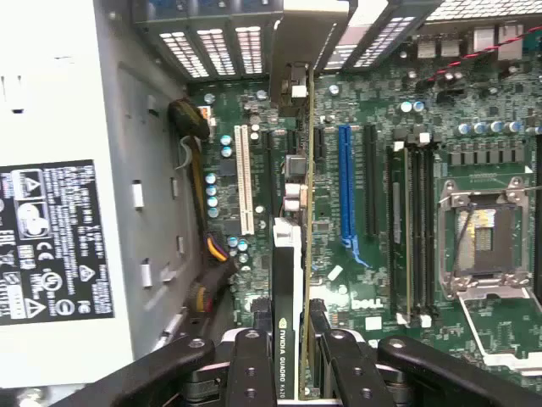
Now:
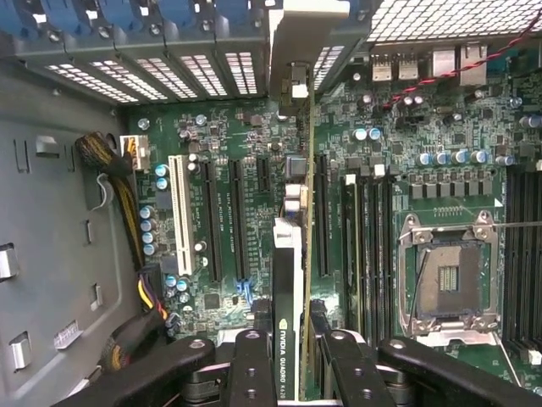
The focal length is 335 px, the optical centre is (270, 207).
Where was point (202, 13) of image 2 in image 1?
out of view
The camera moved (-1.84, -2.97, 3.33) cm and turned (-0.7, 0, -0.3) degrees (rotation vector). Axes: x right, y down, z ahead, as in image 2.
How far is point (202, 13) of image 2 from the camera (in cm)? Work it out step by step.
Match in image 1: out of view, so can't triangulate
Depth: about 12.5 cm
